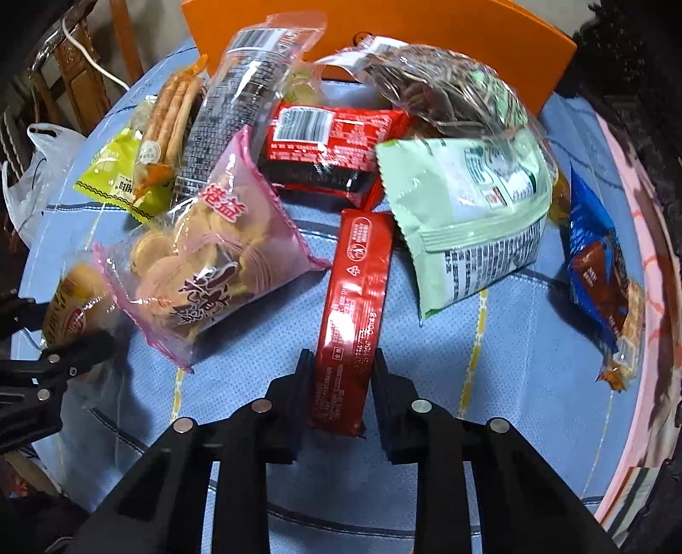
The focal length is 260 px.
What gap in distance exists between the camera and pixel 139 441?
4.47 inches

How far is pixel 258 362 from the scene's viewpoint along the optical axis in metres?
0.130

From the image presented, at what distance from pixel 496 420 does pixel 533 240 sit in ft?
0.343

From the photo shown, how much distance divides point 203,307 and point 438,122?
0.141 m

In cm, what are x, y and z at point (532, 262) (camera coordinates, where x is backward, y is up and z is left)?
(-13.7, 1.7, -12.4)

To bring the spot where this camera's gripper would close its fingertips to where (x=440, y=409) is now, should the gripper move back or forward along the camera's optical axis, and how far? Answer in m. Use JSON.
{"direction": "back", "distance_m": 0.056}

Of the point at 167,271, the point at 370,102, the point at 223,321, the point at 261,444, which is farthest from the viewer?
the point at 370,102

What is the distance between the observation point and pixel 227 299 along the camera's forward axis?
0.105 m

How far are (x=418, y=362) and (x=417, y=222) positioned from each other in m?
0.071

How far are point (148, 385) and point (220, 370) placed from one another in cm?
5.9

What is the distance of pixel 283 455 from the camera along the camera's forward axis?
0.206 ft

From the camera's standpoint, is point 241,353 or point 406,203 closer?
point 406,203

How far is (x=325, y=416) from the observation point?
0.368 ft

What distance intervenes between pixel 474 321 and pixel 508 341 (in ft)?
0.087

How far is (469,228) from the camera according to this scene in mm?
105

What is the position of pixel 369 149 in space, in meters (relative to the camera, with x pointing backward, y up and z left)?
(-0.117, 0.069, -0.014)

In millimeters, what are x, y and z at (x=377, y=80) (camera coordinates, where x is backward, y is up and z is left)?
(-112, 116, -21)

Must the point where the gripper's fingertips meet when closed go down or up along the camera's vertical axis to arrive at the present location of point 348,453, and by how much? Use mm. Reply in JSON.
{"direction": "down", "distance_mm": 47}

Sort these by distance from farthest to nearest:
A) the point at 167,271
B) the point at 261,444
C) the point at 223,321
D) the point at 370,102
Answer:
the point at 370,102, the point at 223,321, the point at 167,271, the point at 261,444

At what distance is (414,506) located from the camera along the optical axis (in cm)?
10.4

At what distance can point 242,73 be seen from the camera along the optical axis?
3.77 inches

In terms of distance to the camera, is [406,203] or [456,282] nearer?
[406,203]

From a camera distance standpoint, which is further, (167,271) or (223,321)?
(223,321)

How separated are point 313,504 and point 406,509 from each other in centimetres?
5.1

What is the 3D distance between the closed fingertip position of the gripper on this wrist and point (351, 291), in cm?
3.6

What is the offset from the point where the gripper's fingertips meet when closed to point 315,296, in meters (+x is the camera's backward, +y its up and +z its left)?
(-0.008, 0.033, 0.014)

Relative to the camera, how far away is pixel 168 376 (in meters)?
0.127
